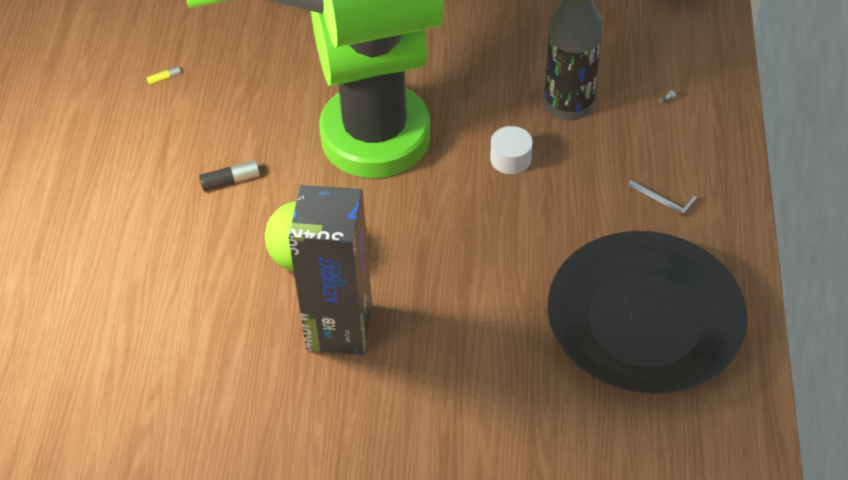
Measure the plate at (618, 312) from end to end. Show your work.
Real size ≈ 21.7 cm
Edges: (548, 312), (746, 312)
Size in pixels = 746 - 548 = 198 px
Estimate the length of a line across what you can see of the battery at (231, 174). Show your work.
Real size ≈ 7.0 cm
Edges: (201, 183), (258, 167)
Size in pixels = sqrt((258 - 201)^2 + (183 - 167)^2) = 59 px
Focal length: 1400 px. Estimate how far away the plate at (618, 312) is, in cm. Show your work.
Depth = focal length * real size / size in pixels = 1400 * 21.7 / 198 = 153.4 cm
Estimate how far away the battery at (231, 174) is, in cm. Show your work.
Depth = focal length * real size / size in pixels = 1400 * 7.0 / 59 = 166.1 cm
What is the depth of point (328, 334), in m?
1.51
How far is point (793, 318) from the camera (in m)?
2.29
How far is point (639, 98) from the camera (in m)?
1.77
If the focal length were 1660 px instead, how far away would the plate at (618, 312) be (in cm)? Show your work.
Depth = focal length * real size / size in pixels = 1660 * 21.7 / 198 = 181.9 cm
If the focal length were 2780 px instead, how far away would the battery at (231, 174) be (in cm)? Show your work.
Depth = focal length * real size / size in pixels = 2780 * 7.0 / 59 = 329.8 cm
